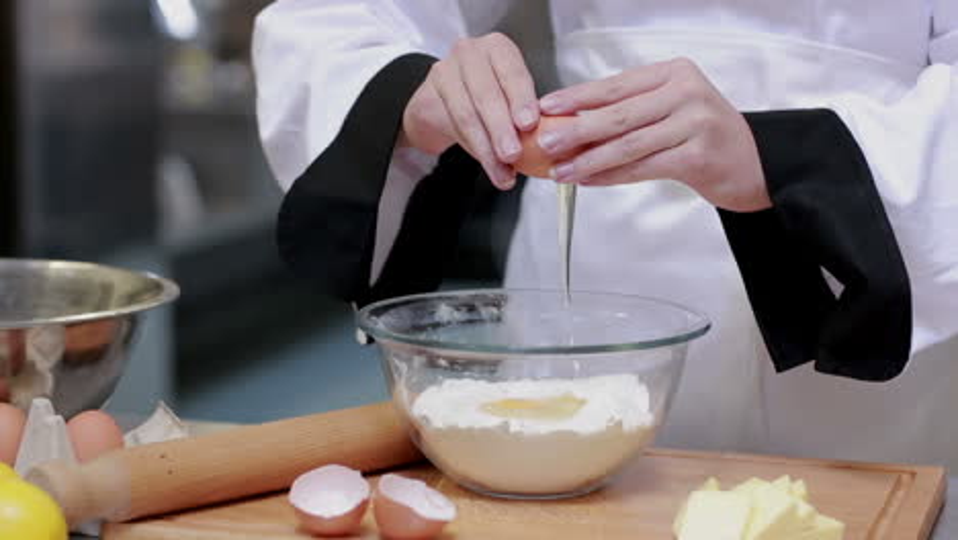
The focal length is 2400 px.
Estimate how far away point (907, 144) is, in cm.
158.9
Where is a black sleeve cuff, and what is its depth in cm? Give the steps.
Location: (815, 242)
Endpoints: (787, 111), (854, 377)
Size in pixels = √((854 − 787)² + (377 − 111)²) = 274 px
Physical size ≈ 17.7 cm
Distance from the camera = focal length × physical size ÷ size in pixels = 2400 × 17.7 ÷ 274 = 155.0 cm
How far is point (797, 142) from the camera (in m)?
1.546
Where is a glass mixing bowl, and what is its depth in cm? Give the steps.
Location: (531, 381)
Endpoints: (387, 377), (674, 385)
Size in pixels = √((674 − 387)² + (385 − 377)²) = 287 px
Physical size ≈ 18.2 cm
Distance from the camera = focal length × physical size ÷ size in pixels = 2400 × 18.2 ÷ 287 = 152.2 cm
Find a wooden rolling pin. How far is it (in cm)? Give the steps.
Location: (224, 465)
Endpoints: (31, 481), (404, 432)
Size in pixels = √((404 − 31)² + (481 − 432)²) = 376 px
Physical size ≈ 23.6 cm
Distance from the camera = focal length × physical size ÷ size in pixels = 2400 × 23.6 ÷ 376 = 150.6 cm
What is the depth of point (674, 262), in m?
1.724
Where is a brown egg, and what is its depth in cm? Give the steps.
Location: (537, 152)
Endpoints: (527, 174), (553, 117)
Size in pixels = √((553 − 527)² + (174 − 117)²) = 63 px
Physical size ≈ 4.0 cm
Distance from the camera = focal length × physical size ÷ size in pixels = 2400 × 4.0 ÷ 63 = 152.4 cm
